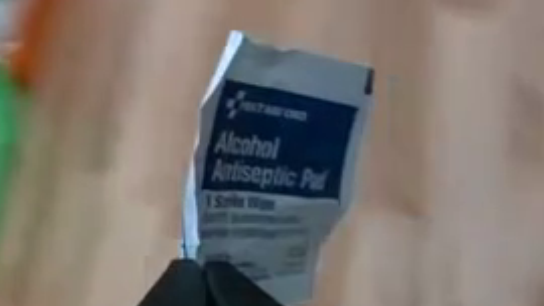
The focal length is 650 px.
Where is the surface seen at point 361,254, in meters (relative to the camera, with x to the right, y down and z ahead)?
(0.053, 0.063, 0.414)

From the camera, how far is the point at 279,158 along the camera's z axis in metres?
0.115

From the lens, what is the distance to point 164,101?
48.4 centimetres

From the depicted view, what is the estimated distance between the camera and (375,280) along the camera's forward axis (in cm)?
40.6

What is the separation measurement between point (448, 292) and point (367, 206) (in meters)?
0.069

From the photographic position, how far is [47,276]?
44.1 cm

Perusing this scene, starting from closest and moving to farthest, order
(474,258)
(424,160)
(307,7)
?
(474,258) < (424,160) < (307,7)

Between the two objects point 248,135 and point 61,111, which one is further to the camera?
point 61,111

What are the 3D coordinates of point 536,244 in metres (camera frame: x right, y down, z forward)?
(0.147, 0.053, 0.401)

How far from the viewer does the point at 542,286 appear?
39.1 cm

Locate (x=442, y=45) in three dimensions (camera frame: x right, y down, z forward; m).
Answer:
(0.109, -0.070, 0.463)

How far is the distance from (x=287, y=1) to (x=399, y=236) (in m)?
0.196

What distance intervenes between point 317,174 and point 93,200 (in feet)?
1.208

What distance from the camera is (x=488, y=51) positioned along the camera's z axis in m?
0.456

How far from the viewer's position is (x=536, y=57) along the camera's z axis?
0.449 meters

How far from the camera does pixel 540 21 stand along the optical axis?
1.504 feet

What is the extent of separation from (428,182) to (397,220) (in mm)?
31

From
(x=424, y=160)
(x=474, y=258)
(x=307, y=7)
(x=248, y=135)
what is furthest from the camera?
(x=307, y=7)

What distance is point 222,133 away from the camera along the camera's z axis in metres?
0.108

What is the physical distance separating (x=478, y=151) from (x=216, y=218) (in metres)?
0.344

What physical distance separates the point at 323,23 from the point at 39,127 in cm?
22.9

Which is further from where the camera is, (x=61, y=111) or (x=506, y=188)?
(x=61, y=111)

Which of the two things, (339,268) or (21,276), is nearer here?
(339,268)
